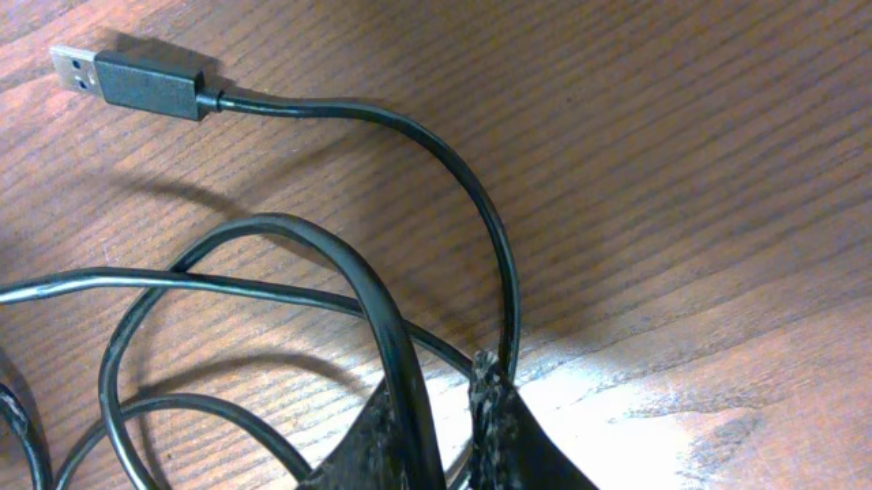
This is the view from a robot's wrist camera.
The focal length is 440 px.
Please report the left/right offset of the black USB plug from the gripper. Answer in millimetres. 85 left
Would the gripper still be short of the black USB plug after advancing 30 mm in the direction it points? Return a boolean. true
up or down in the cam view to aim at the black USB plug up
